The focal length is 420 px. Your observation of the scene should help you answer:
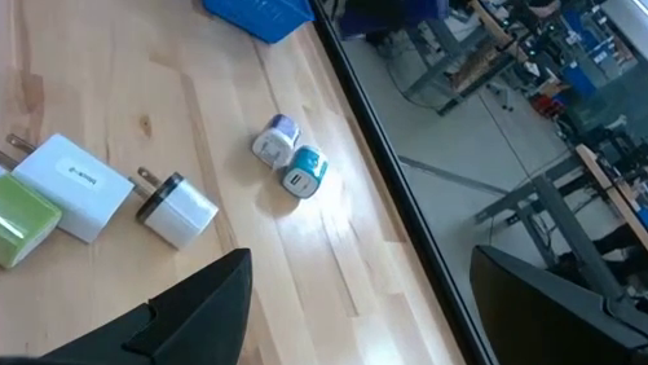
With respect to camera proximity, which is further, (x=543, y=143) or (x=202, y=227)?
(x=543, y=143)

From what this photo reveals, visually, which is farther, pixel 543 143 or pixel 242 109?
pixel 543 143

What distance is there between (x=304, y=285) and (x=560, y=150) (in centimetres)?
531.8

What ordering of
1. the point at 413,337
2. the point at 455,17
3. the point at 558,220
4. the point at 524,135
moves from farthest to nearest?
the point at 524,135 → the point at 455,17 → the point at 558,220 → the point at 413,337

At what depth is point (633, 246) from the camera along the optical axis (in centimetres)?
249.3

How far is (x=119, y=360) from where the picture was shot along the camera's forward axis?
0.056 meters

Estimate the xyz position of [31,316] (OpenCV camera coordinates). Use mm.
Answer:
(-131, 60, 187)

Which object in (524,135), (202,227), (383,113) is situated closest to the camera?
(202,227)

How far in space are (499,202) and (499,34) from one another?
4.292ft

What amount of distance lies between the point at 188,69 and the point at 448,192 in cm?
277.9

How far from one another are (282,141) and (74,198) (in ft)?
0.557

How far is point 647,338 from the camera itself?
59mm

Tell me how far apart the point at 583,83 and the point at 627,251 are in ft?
8.569

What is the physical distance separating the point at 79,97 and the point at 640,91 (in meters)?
5.289

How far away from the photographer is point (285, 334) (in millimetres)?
274

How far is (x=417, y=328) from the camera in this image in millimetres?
373

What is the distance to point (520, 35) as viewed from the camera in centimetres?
331.4

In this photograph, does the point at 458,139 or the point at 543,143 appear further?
the point at 543,143

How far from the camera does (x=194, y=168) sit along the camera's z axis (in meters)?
0.303

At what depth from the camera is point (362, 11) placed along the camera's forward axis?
251 millimetres

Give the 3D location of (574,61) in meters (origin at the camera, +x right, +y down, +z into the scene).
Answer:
(2.702, -1.300, 4.479)

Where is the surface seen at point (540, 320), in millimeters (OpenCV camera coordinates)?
(40, 26, 76)

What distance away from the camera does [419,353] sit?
0.354 meters
